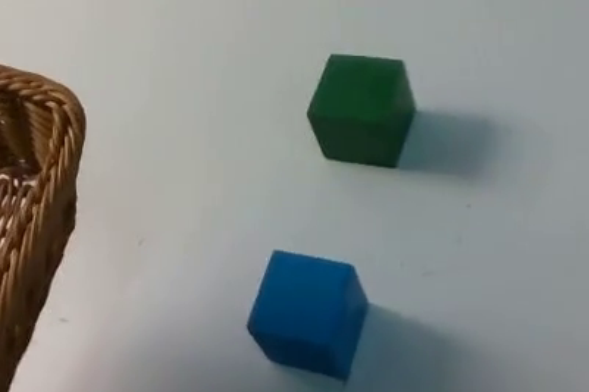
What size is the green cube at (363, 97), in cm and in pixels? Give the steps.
True size ≈ 6.7 cm
Edges: (355, 162), (368, 58)
Size in the image = √((368 - 355)² + (162 - 58)²) = 105 px
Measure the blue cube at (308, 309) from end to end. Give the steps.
True size ≈ 6.4 cm
Edges: (293, 366), (323, 258)
Size in the image = √((323 - 293)² + (366 - 258)²) = 112 px
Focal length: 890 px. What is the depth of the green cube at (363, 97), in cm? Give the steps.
Distance = focal length · true size / size in the image = 890 · 6.7 / 105 = 56.8 cm
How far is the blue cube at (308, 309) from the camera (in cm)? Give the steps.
Distance = focal length · true size / size in the image = 890 · 6.4 / 112 = 50.9 cm
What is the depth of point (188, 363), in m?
0.547
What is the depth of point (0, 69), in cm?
43.0
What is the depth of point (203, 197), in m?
0.613
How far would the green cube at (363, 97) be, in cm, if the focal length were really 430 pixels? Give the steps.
Distance = focal length · true size / size in the image = 430 · 6.7 / 105 = 27.4 cm
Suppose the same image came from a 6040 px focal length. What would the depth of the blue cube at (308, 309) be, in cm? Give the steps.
Distance = focal length · true size / size in the image = 6040 · 6.4 / 112 = 345.1 cm
